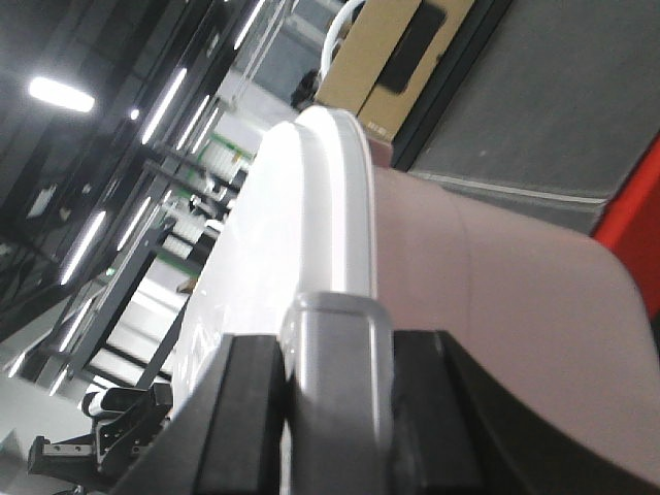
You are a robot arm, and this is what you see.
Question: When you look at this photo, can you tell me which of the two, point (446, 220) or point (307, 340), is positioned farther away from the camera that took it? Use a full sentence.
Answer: Given point (446, 220) and point (307, 340), the farther one from the lens is point (446, 220).

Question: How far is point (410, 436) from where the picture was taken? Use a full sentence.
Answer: In camera coordinates, point (410, 436) has a depth of 0.08 m.

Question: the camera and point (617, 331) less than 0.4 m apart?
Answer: yep

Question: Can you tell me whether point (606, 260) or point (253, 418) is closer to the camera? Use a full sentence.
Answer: In this photo, of point (606, 260) and point (253, 418), the one closer to the camera is point (253, 418).

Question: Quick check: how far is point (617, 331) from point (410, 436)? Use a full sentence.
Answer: In the real scene, point (617, 331) and point (410, 436) are separated by 0.15 m, point to point.

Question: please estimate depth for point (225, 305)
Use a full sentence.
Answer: In camera coordinates, point (225, 305) has a depth of 0.22 m.

